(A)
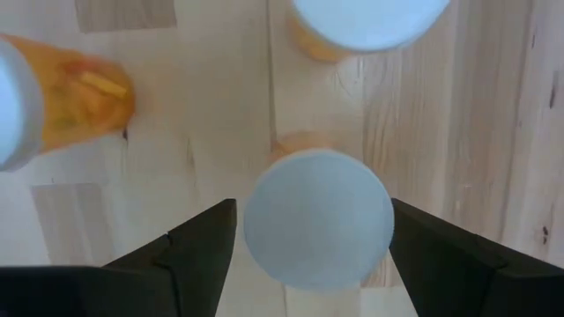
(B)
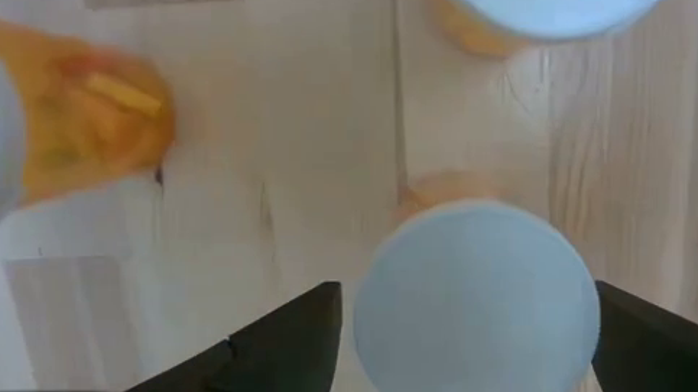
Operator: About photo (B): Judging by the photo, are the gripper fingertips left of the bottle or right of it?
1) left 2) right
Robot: 2
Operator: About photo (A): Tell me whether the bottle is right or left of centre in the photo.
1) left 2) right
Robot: 1
